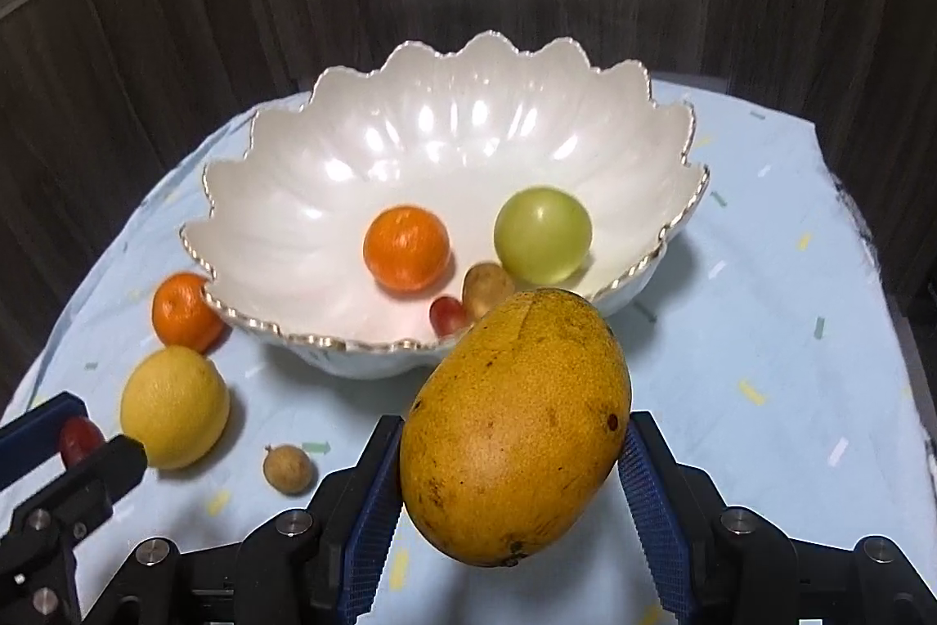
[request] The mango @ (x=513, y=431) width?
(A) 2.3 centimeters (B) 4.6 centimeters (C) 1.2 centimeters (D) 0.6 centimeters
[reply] (B)
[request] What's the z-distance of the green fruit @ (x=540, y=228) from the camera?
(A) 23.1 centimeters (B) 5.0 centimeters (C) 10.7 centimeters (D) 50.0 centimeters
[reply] (A)
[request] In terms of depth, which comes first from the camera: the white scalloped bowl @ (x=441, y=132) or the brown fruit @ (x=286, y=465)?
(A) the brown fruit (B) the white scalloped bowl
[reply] (A)
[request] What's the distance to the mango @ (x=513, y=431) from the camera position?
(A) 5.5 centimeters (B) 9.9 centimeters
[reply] (B)
